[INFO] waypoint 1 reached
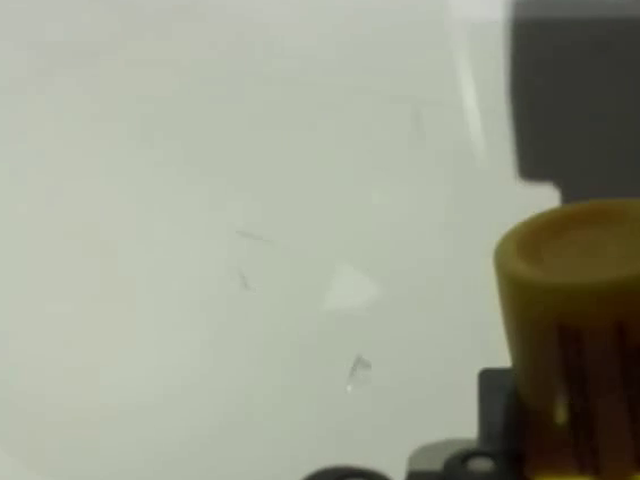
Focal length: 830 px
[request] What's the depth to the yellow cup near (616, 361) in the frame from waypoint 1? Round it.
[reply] 13cm
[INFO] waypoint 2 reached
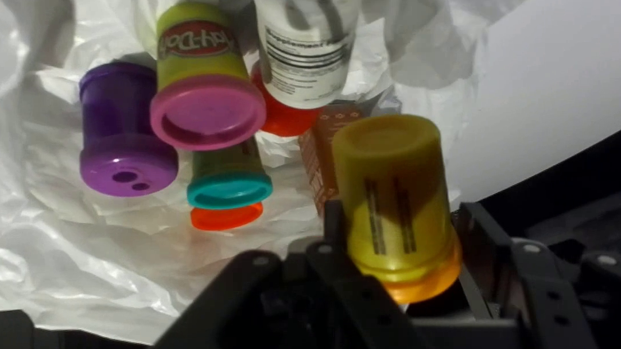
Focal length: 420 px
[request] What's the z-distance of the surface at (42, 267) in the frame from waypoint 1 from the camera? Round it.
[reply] 28cm
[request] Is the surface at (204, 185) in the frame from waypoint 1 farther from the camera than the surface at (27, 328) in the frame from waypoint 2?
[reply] No
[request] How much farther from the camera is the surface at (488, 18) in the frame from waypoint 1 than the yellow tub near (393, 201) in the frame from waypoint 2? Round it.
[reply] 6cm
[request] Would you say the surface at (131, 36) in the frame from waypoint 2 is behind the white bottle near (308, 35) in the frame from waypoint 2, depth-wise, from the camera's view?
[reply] Yes
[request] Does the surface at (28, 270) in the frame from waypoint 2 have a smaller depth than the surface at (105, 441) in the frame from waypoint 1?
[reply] Yes
